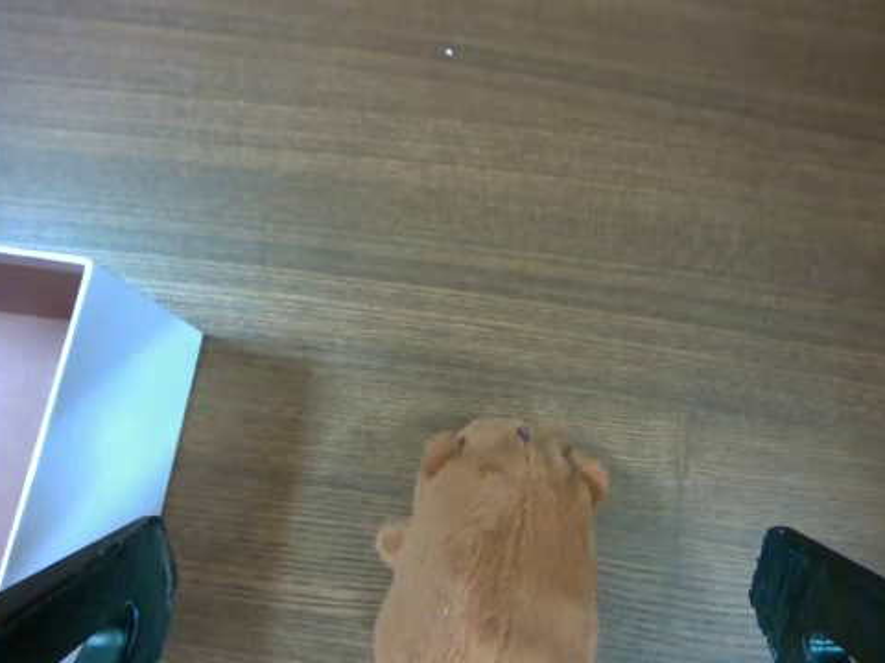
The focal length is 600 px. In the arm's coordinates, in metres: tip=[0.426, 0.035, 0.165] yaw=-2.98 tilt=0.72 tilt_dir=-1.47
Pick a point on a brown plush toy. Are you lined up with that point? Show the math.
Brown plush toy: pixel (489, 553)
Spot straight below the gripper: (456, 526)
Gap right in the image ≈ 0.010 m
Gap up in the image ≈ -0.007 m
Image right, in the arm's axes = (cos(yaw), sin(yaw)) = (cos(-2.98), sin(-2.98)) = (-0.987, -0.161)
Image up, in the arm's axes = (-sin(yaw), cos(yaw)) = (0.161, -0.987)
Move = gap right · image right + gap up · image up = 0.010 · (-0.987, -0.161) + (-0.007) · (0.161, -0.987) = (-0.011, 0.005) m
Target = tip + move = (0.426, 0.035) + (-0.011, 0.005) = (0.415, 0.040) m
Distance to move = √((-0.011)² + 0.005²) = 0.012 m
Lined up (within 0.02 m)? 0.012 < 0.02, so yes
